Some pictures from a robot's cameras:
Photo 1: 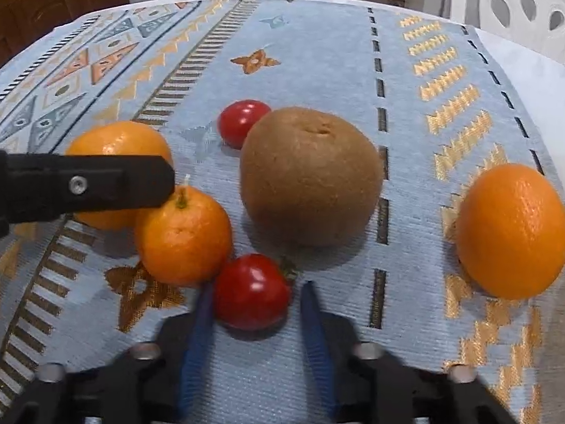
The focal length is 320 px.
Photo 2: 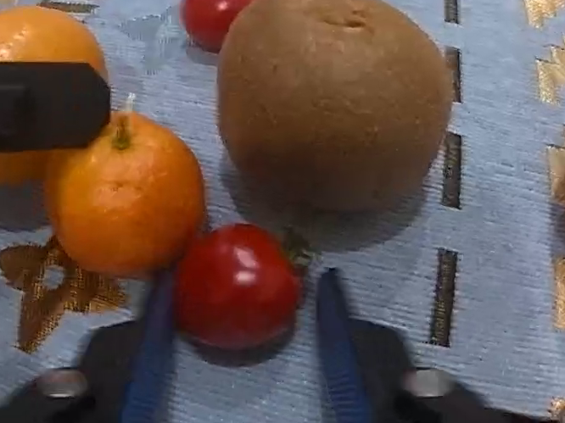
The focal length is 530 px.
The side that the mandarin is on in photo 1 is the left.
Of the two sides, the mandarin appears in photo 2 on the left.
